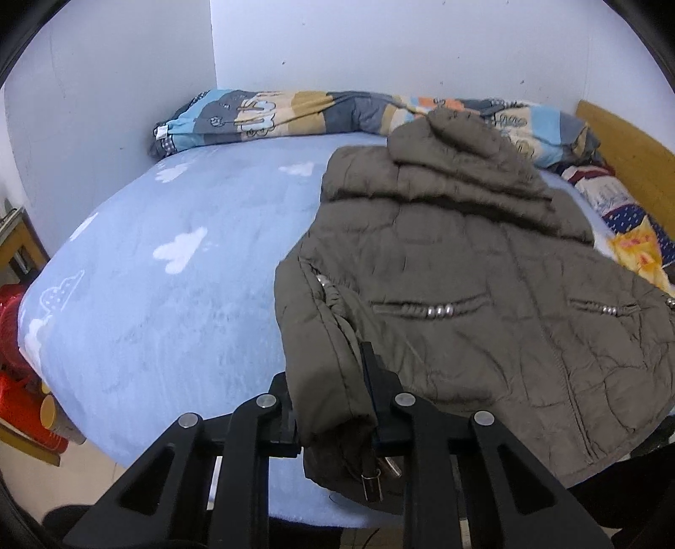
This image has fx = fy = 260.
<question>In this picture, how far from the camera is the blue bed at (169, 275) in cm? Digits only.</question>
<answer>30.3</answer>
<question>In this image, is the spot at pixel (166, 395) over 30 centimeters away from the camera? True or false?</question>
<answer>false</answer>
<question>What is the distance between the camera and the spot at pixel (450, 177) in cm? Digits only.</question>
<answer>32.1</answer>
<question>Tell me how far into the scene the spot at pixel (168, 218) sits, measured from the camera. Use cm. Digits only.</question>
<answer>40.7</answer>
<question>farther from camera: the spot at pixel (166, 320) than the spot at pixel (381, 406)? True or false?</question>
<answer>true</answer>
